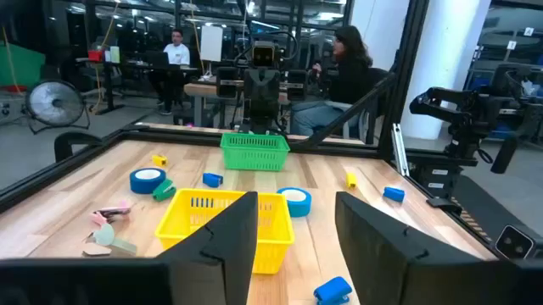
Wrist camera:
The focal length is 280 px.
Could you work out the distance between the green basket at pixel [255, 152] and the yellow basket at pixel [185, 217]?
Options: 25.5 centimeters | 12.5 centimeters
25.5 centimeters
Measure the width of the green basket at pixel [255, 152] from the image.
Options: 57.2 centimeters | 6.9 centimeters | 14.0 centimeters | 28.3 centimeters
14.0 centimeters
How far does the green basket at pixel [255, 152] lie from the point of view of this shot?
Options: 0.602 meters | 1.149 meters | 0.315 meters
0.602 meters
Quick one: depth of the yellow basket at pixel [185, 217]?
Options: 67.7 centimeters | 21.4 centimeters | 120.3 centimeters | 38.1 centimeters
38.1 centimeters
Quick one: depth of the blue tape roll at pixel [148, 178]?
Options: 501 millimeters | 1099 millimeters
501 millimeters
